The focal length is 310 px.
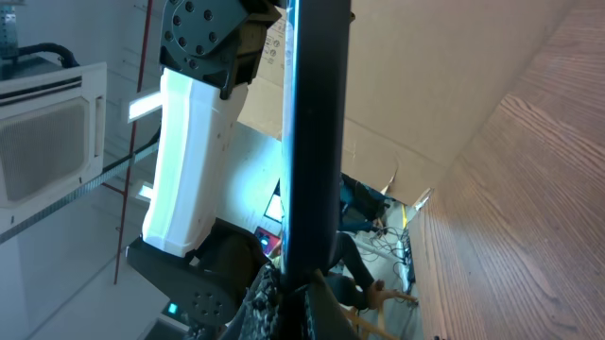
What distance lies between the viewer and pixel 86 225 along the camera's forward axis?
387.4cm

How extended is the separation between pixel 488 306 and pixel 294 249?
51.5 cm

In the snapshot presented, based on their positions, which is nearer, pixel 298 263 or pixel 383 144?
pixel 298 263

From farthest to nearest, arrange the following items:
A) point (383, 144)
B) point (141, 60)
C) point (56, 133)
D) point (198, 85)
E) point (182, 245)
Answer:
1. point (141, 60)
2. point (56, 133)
3. point (383, 144)
4. point (182, 245)
5. point (198, 85)

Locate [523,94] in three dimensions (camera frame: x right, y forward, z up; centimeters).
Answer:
(46.5, 63.2, 15.3)

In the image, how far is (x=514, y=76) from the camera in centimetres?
68.3

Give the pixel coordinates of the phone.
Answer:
(314,133)

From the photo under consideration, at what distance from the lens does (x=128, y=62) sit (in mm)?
3218

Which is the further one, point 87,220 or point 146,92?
point 87,220

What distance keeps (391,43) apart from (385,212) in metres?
2.812

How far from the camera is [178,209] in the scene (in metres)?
0.289

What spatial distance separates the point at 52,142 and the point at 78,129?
21.0 centimetres

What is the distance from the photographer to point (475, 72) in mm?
697

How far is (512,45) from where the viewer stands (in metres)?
0.662

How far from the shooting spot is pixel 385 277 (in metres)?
2.986

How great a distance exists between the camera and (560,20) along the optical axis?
0.628 metres

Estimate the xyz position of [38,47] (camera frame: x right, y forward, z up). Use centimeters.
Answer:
(-185.8, 216.1, 86.0)

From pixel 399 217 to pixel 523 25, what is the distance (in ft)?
8.897
